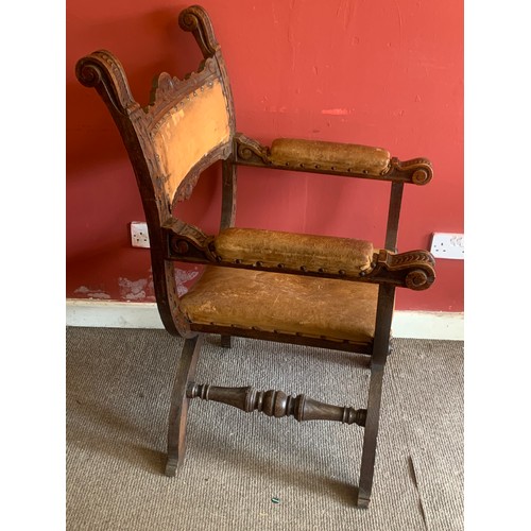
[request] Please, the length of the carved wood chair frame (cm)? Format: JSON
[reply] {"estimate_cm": 114}
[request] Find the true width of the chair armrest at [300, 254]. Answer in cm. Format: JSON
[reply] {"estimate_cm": 8}
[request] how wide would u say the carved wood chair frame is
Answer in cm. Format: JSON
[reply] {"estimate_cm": 66}
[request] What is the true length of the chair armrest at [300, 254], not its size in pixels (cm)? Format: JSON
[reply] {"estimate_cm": 57}
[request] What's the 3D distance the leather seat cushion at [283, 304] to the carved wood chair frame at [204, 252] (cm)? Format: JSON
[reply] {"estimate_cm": 29}
